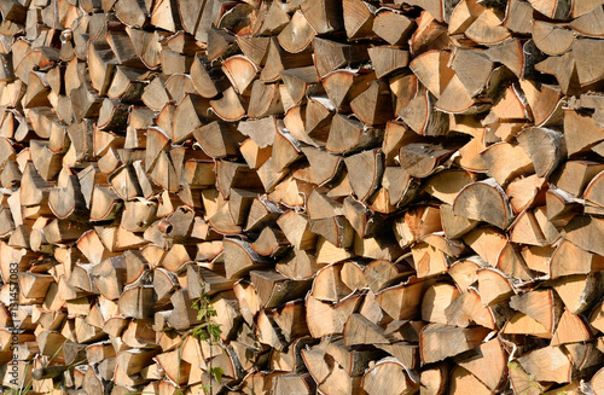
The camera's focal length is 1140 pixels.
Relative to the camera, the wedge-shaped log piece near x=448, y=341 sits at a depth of 222 cm.
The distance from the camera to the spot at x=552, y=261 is 205 cm.
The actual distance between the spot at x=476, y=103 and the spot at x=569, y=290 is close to 38 cm.
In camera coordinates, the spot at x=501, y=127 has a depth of 209 cm.
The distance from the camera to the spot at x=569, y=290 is 206 cm.
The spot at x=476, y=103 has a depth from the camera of 210 cm.
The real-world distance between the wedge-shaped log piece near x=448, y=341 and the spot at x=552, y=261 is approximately 29 cm.
